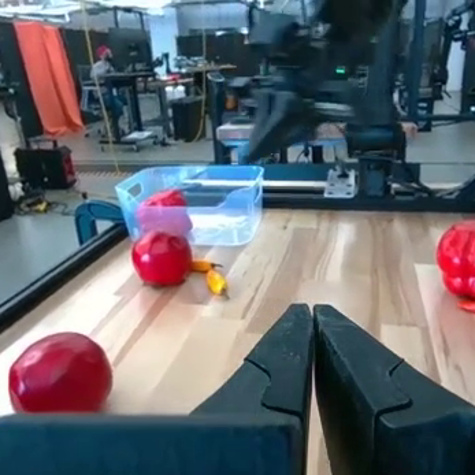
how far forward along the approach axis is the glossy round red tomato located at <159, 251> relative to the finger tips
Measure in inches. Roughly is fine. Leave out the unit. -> 14
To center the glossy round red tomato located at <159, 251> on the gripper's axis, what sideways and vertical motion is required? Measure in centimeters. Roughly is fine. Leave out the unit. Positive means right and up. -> (-14, -11)
